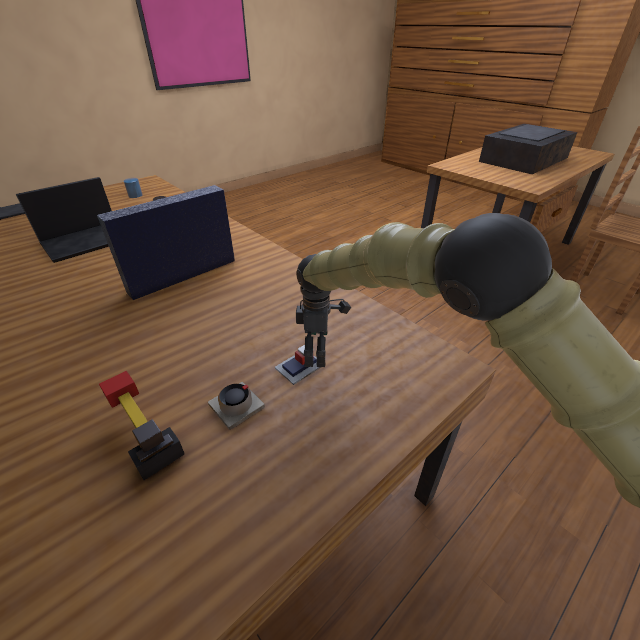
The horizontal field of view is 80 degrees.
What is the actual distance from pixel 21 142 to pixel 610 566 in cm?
454.6

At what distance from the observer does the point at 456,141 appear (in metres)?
4.47

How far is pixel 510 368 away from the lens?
7.226 feet

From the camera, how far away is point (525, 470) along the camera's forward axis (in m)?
1.70

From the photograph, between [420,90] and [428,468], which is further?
[420,90]

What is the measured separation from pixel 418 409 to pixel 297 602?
87.1 cm

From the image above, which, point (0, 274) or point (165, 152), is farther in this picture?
point (165, 152)

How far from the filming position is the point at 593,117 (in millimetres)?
3566

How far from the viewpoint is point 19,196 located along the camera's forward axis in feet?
5.27

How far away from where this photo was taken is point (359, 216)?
12.855ft

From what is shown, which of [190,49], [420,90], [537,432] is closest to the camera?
[537,432]

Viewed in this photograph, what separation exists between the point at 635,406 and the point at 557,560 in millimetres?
1457

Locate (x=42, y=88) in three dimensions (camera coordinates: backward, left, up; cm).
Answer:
(-301.7, 221.1, 184.4)

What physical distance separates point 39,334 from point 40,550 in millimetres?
755

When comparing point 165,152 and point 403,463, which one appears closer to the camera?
point 403,463

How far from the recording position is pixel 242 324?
1.30 metres

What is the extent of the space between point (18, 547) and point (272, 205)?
12.494 ft

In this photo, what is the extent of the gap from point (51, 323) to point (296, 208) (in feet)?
10.21

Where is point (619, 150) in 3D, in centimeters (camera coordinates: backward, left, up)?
(-383.0, -302.9, 171.4)

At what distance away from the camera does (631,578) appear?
1.37 meters

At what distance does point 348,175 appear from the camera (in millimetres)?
4961

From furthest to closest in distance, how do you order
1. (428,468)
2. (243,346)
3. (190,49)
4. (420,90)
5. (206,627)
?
1. (420,90)
2. (190,49)
3. (428,468)
4. (243,346)
5. (206,627)

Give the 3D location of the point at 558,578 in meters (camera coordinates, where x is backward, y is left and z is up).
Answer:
(-1.372, -0.864, -0.936)
